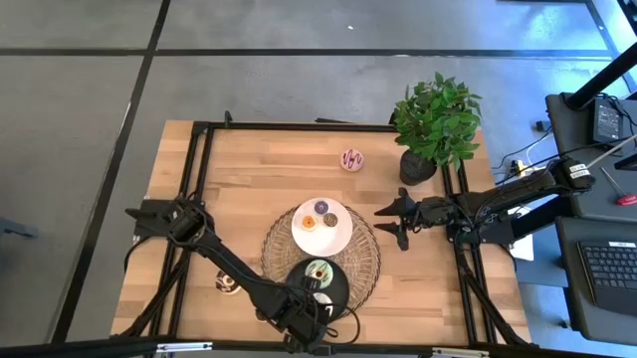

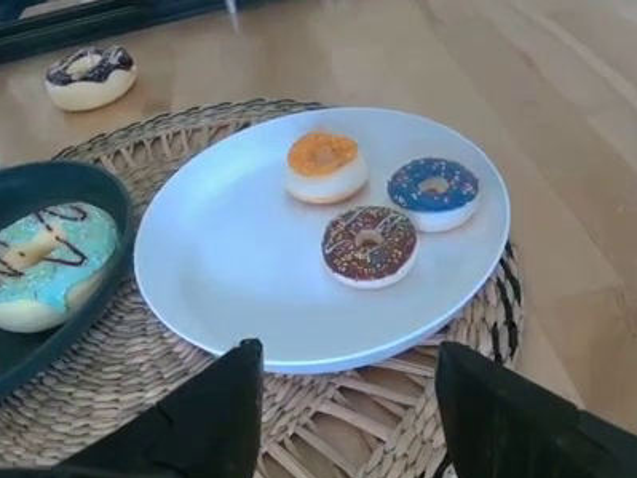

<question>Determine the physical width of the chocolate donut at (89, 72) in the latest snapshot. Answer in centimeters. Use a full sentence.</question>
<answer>The chocolate donut at (89, 72) in the latest snapshot is approximately 8.0 cm in width.</answer>
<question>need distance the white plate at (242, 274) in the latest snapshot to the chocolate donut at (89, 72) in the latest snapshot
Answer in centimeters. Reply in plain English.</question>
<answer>Straight-line distance, the white plate at (242, 274) in the latest snapshot to the chocolate donut at (89, 72) in the latest snapshot: 30.0 cm.</answer>
